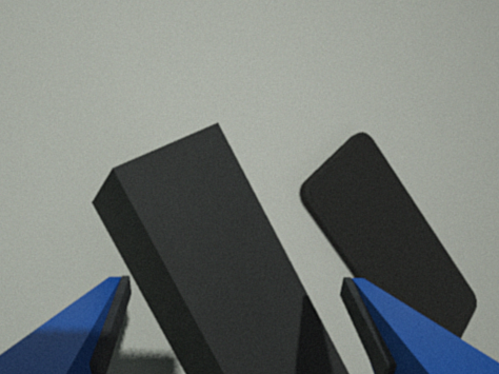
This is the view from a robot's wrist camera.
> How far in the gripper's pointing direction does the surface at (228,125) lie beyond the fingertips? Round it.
The surface at (228,125) is 12 centimeters ahead.
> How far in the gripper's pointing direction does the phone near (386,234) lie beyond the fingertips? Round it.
The phone near (386,234) is 11 centimeters ahead.
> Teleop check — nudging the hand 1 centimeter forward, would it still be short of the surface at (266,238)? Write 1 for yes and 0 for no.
1
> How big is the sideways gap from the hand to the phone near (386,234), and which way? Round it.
For the phone near (386,234): 11 centimeters right.
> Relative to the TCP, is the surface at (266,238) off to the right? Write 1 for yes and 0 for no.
1
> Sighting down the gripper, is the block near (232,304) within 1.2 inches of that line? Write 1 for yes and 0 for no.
1
